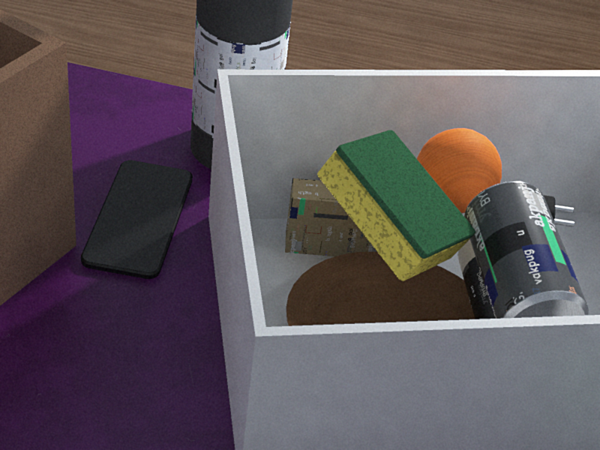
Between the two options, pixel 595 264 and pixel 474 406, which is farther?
pixel 595 264

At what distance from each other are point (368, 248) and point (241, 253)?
9.87 inches

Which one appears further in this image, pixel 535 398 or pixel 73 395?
pixel 73 395

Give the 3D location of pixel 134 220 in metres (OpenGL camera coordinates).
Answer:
(-0.153, 0.004, -1.039)

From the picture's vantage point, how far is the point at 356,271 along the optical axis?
0.998 m

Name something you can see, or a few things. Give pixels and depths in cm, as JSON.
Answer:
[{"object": "sponge", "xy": [395, 203], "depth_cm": 83.8}]

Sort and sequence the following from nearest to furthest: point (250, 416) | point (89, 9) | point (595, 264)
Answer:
1. point (250, 416)
2. point (595, 264)
3. point (89, 9)

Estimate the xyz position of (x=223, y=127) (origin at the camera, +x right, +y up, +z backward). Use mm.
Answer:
(-62, 79, -908)

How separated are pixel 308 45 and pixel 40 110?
1636 mm

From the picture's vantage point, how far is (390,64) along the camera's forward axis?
245.0cm

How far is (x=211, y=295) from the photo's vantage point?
991 millimetres

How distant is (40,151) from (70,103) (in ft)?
0.901

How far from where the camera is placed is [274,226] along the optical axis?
3.476 ft

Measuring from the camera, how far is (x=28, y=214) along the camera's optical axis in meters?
0.931

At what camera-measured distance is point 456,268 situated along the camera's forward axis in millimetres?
1043

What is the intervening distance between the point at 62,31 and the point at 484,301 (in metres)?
1.719

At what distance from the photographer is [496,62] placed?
249.8cm

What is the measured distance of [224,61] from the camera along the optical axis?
1.025 meters
